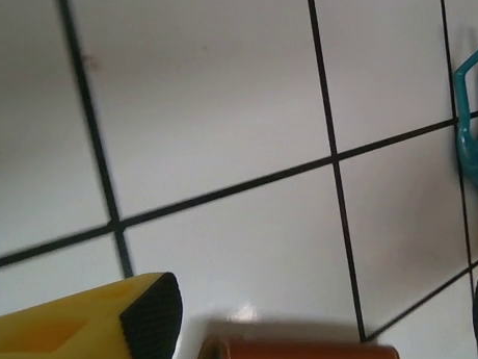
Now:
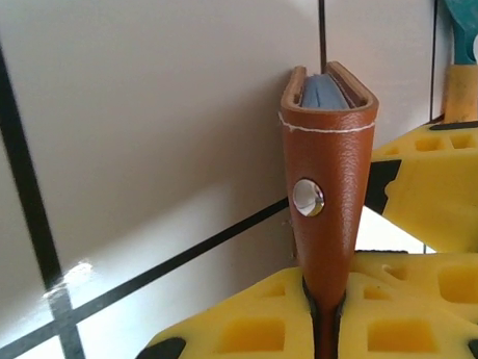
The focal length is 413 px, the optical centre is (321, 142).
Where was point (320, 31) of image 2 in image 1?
[345, 239]
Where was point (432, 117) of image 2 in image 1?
[472, 261]
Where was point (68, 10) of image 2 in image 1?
hidden
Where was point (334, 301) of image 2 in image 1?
on the gripper
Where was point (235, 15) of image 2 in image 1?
[277, 255]
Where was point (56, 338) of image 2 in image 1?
out of view
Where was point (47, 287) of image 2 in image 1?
out of view
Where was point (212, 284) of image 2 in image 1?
out of view
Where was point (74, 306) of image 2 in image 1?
out of view
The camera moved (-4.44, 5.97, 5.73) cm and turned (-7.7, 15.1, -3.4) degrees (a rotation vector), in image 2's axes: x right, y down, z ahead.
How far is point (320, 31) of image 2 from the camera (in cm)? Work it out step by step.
In image 1: (345, 239)
Lens distortion: small
Without the rotation = (345, 239) rotated by (7.7, -15.1, 3.4) degrees = (231, 181)
Shift in y = 181 - 31 = 150 px
Pixels from centre = 181 - 142 = 39 px
Depth = (focal length × move down - pixels from centre × move ahead) / shift = (413 × 5.97 - 39 × 5.73) / 150 = (2465.61 - 223.47) / 150 = 2242.14 / 150 = 14.9 cm
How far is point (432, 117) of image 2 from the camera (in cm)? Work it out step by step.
In image 1: (472, 261)
Lens distortion: small
Without the rotation = (472, 261) rotated by (7.7, -15.1, 3.4) degrees = (349, 203)
Shift in y = 203 - 117 = 86 px
Pixels from centre = 203 - 142 = 61 px
Depth = (focal length × move down - pixels from centre × move ahead) / shift = (413 × 5.97 - 61 × 5.73) / 86 = (2465.61 - 349.53) / 86 = 2116.08 / 86 = 24.6 cm
